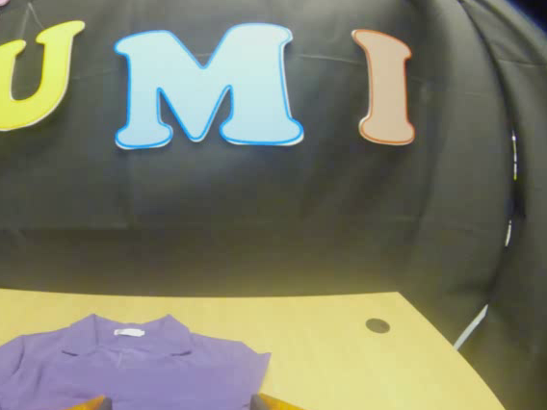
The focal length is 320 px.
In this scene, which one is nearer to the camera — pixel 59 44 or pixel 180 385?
pixel 180 385

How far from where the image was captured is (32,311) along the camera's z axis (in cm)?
46.1

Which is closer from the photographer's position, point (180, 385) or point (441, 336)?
point (180, 385)

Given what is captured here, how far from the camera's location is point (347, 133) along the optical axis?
2.031 ft

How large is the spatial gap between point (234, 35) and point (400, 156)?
0.445 m

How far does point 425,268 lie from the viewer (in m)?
0.703

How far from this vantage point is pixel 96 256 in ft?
1.887

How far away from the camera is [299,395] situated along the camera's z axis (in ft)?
1.174

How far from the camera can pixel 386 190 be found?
668 millimetres

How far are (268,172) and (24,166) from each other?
1.744ft

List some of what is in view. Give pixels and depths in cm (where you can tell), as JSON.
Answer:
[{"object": "white cable", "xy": [469, 330]}, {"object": "purple collared shirt", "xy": [142, 369], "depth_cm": 35.6}, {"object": "wooden table", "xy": [411, 378], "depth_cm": 40.0}]

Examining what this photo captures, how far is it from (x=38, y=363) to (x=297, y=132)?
653mm

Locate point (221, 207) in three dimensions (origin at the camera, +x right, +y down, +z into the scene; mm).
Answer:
(-100, 5, 603)

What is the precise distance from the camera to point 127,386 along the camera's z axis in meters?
0.305

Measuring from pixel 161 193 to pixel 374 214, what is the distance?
457 mm

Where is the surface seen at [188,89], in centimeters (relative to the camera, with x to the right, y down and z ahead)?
(-14.7, -26.5, 55.7)

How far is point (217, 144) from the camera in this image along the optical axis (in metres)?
0.579
